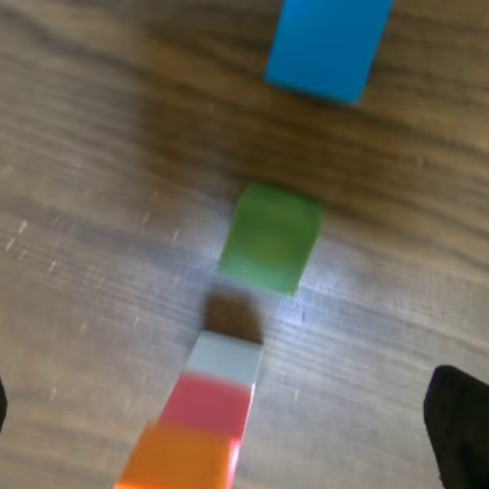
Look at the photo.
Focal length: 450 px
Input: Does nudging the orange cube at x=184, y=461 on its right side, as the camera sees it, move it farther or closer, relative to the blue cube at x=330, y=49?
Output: farther
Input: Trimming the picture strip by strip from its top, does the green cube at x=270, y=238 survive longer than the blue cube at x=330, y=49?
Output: yes
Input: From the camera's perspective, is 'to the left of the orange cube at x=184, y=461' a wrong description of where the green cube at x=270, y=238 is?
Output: yes
